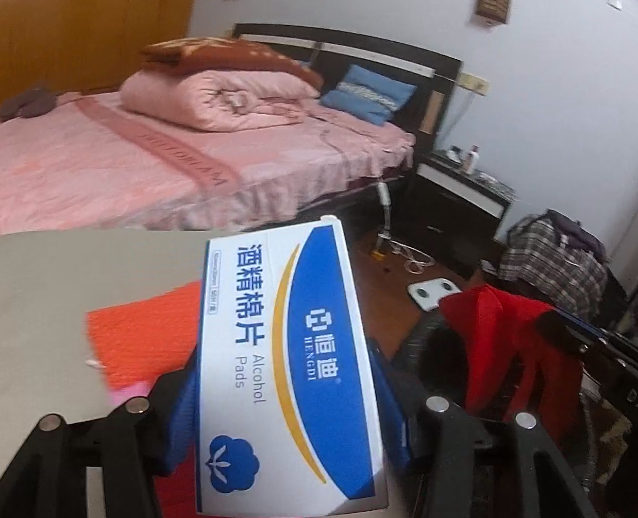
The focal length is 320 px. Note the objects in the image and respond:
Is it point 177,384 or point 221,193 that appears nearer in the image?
point 177,384

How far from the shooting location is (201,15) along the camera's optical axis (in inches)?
92.33

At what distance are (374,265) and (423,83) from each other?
1.098 metres

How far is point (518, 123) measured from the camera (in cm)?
136.6

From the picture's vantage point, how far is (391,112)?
1583mm

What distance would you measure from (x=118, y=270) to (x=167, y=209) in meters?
0.355

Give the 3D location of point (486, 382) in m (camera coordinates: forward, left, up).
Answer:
(0.188, -0.120, -0.086)

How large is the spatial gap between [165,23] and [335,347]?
360.3 cm

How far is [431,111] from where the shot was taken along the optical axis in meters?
1.581

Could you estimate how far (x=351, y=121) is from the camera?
1.516m

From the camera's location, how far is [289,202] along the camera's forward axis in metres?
0.983

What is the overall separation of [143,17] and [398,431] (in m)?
3.540

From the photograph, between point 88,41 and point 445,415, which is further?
point 88,41

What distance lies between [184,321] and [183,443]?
22.9cm

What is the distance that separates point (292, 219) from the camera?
1.045m

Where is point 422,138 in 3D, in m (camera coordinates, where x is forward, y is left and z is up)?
(1.666, -0.608, 0.688)

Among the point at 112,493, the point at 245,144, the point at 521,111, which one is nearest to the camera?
the point at 112,493

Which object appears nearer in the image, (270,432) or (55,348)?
(270,432)

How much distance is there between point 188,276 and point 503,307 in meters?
0.330

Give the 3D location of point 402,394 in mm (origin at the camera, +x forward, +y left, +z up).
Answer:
(82, -24, -38)

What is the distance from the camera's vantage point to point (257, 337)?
100 mm

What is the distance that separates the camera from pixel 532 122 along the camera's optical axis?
4.306 feet

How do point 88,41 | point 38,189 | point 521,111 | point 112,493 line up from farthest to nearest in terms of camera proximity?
point 88,41 → point 521,111 → point 38,189 → point 112,493
